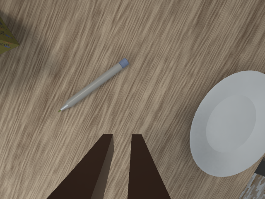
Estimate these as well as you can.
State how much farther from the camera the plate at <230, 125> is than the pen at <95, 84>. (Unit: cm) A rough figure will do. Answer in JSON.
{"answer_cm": 9}

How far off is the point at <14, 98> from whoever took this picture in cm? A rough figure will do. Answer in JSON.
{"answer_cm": 18}

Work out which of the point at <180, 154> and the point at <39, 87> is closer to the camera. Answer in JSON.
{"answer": "point at <39, 87>"}

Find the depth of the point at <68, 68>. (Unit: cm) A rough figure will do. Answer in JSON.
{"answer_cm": 19}

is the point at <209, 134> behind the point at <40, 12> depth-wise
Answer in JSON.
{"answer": true}

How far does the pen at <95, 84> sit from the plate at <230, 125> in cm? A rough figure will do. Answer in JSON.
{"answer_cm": 27}

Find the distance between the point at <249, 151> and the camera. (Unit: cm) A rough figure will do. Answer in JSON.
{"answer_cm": 30}

